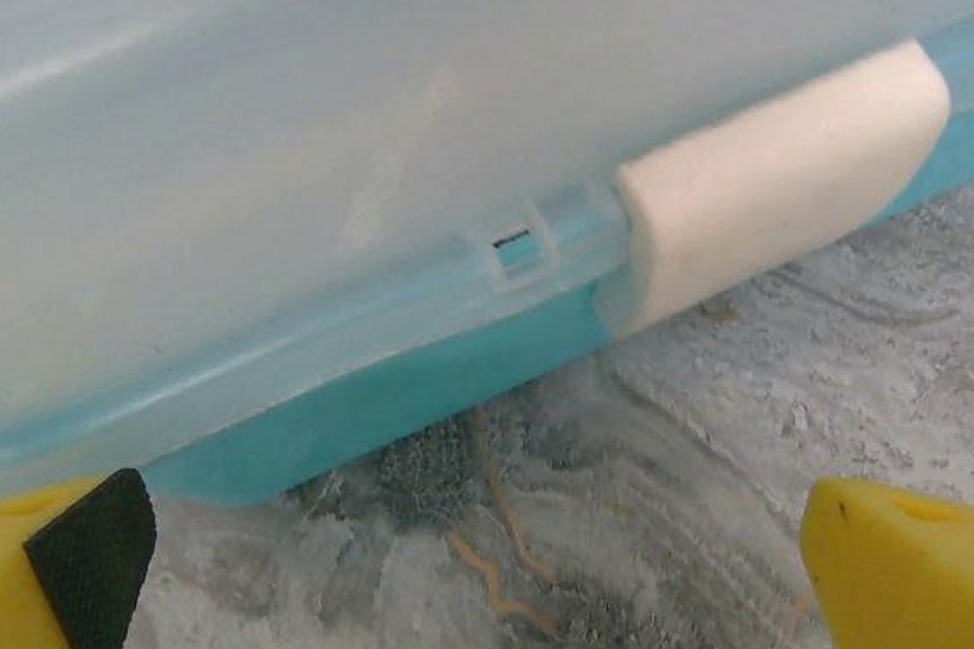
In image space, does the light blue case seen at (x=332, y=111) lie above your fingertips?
yes
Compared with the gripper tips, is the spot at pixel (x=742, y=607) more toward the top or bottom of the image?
bottom
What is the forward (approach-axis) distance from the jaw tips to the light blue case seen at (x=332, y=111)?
0.4 inches
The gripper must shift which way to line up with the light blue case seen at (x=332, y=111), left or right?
left
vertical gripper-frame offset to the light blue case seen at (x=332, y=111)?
2.1 inches up
